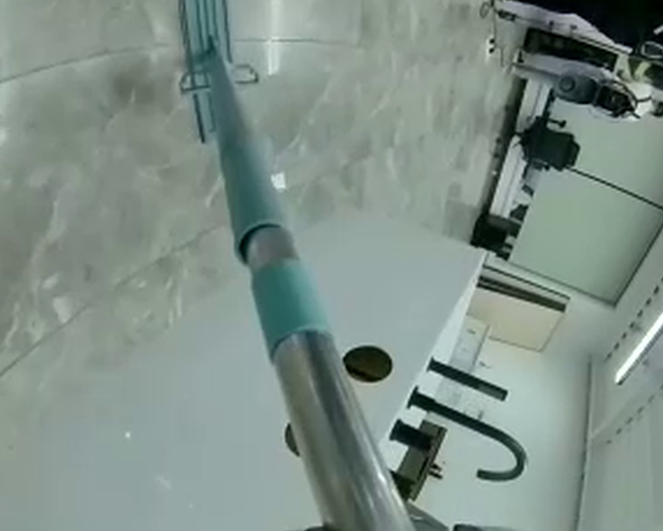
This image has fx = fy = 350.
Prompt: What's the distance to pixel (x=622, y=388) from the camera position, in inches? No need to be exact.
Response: Around 132 inches.

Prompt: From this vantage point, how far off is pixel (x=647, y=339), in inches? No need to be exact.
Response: Around 113 inches.

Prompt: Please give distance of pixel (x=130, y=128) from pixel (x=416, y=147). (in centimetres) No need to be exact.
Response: Around 151 centimetres.

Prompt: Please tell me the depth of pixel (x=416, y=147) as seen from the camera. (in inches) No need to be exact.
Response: Around 72 inches.

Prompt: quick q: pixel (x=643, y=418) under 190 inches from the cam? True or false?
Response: True.

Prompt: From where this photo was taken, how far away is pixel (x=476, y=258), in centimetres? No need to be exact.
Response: Around 110 centimetres.

